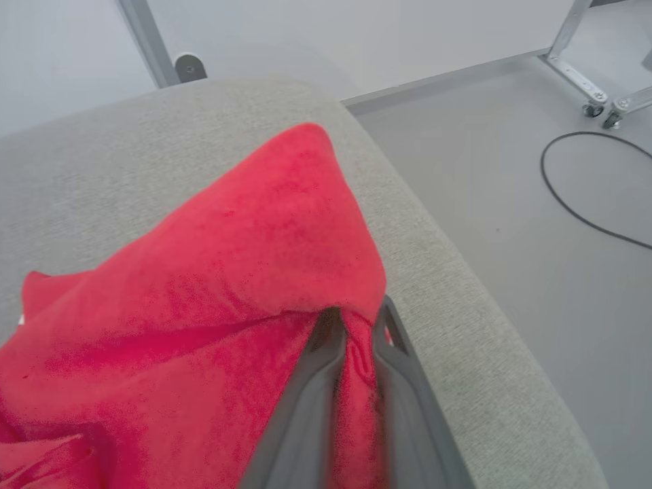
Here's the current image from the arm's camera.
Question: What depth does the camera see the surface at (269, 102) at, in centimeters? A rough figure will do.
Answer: 34 cm

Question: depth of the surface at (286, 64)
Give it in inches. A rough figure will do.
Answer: 23 in

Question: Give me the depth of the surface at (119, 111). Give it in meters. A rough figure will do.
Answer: 0.33 m

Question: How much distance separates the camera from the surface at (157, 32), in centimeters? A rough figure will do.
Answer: 49 cm

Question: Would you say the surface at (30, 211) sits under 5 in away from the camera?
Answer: no

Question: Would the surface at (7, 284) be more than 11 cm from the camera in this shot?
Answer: yes

